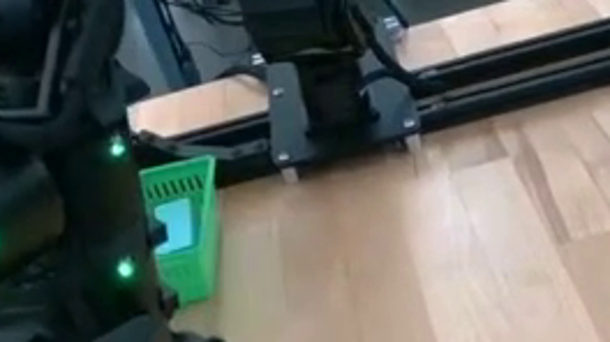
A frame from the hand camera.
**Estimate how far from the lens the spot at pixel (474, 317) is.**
468 millimeters.

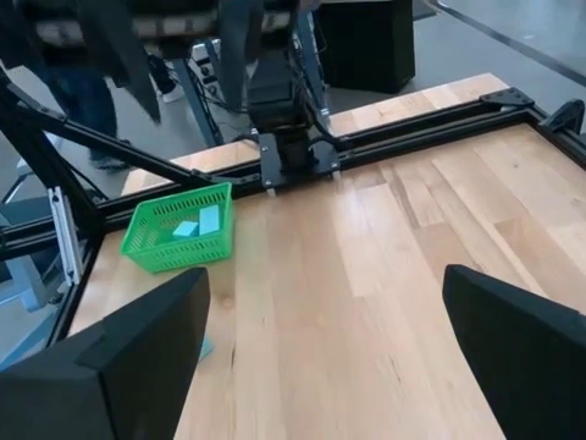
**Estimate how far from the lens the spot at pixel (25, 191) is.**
2759 millimeters.

